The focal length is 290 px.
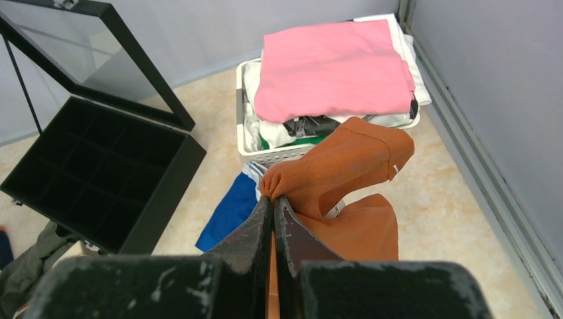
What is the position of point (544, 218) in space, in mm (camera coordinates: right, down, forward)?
(398, 87, 431)

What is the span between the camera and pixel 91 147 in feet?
1.955

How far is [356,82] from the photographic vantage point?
1.371ft

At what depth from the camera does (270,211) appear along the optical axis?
118 millimetres

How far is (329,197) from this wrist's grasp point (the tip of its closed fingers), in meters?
0.033

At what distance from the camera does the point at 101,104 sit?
0.628 meters

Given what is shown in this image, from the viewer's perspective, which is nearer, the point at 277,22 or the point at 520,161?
the point at 520,161

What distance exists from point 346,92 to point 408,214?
225 mm

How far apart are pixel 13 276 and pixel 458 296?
2.391 ft

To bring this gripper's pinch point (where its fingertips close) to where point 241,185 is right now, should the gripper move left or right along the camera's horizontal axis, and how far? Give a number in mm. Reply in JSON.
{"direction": "left", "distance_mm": 69}

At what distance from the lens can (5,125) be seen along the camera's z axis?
72.1 cm

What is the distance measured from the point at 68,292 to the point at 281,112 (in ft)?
1.339

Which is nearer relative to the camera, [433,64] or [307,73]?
[307,73]

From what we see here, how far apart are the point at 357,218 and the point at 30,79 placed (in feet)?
2.561

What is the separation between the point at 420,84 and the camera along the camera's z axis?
17.76 inches

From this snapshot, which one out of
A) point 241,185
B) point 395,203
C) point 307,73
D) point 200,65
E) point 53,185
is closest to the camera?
point 307,73

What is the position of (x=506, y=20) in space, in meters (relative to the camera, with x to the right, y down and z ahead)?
(0.315, -0.198, 0.398)

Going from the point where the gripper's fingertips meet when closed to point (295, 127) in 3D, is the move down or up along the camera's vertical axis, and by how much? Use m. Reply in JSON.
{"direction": "up", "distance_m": 0.073}

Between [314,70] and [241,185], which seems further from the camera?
[241,185]

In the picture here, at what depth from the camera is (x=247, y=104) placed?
529 mm

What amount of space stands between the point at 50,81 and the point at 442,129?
0.837 m

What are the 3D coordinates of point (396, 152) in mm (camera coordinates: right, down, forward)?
(64, -5, 162)

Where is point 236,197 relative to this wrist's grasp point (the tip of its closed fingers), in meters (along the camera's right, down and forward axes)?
(-0.078, 0.044, 0.371)

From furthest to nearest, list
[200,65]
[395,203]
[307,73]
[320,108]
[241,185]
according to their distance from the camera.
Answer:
[200,65]
[241,185]
[395,203]
[307,73]
[320,108]

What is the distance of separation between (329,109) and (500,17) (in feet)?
0.909

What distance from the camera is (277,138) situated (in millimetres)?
463

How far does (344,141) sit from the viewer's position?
16.6 cm
